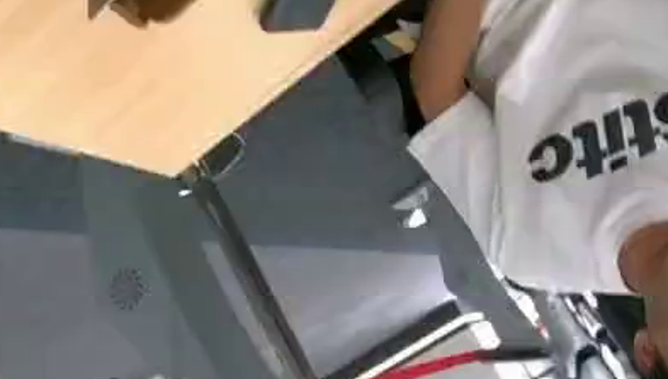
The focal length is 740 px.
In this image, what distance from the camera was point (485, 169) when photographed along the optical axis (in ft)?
3.320

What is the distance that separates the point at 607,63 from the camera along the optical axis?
964 mm

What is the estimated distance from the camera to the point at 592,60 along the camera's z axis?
3.180 feet

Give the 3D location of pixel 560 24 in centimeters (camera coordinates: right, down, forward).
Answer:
(28.7, -20.9, 97.9)

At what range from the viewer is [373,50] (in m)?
0.997

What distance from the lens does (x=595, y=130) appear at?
0.960 m

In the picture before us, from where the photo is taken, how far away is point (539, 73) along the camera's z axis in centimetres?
98.1

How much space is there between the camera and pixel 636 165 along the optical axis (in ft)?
3.101

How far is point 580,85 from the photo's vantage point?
3.185 ft

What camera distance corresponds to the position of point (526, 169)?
0.991m
